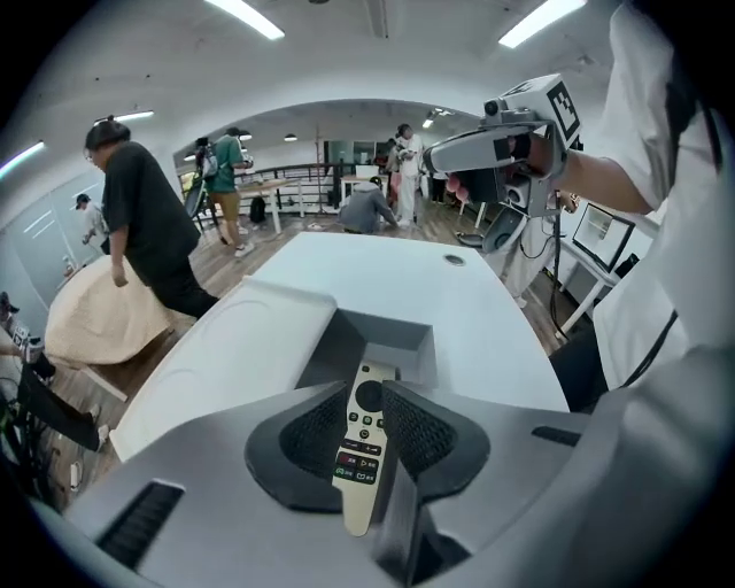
The point at (450, 323) is more remote from the camera than the point at (461, 160) by 0.16 m.
The point at (211, 233) is more remote from the camera than the point at (387, 269) by 2.25 m.
The point at (337, 229) is more remote from the camera than the point at (507, 317) by 2.40 m.
Seen from the camera, the point at (391, 269) lies at a depth of 0.41 m.
Going straight from the point at (461, 160) to the point at (337, 229) covers 2.80 m.
Between the point at (450, 323) and the point at (387, 269), the distance is 0.19 m.
As the crow flies, the point at (507, 317) to the point at (391, 269) is 0.27 m.
